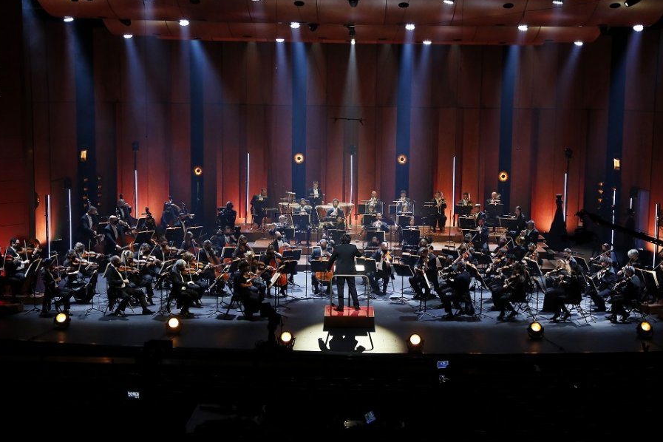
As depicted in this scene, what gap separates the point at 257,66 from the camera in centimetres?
2267

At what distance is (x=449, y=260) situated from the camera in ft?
47.3

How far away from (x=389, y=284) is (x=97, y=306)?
6.28m

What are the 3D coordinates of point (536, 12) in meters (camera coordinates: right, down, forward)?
(4.59, -4.67, 16.47)

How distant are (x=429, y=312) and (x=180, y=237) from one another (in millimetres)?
6466

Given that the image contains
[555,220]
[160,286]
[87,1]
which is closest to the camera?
[160,286]

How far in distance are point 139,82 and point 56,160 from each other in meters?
4.06

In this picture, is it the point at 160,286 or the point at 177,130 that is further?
the point at 177,130

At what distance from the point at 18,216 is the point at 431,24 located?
10.3 meters

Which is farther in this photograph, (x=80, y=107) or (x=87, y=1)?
(x=80, y=107)

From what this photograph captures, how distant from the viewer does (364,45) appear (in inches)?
892

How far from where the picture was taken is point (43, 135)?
18.4 meters

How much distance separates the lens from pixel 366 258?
594 inches

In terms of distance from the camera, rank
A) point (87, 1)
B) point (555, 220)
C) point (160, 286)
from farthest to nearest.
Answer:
point (555, 220) → point (87, 1) → point (160, 286)

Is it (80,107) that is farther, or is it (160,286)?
(80,107)

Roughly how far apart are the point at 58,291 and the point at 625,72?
14.9m

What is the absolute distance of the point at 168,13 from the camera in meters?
17.1

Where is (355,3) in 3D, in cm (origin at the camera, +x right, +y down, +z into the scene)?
(51, -459, 1559)

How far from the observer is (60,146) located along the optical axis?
19205 millimetres

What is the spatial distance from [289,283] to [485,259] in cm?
416

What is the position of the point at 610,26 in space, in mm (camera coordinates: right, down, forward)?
(7127, -4948, 18769)

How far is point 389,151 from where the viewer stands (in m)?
23.2

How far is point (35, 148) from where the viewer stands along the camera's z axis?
17818 millimetres
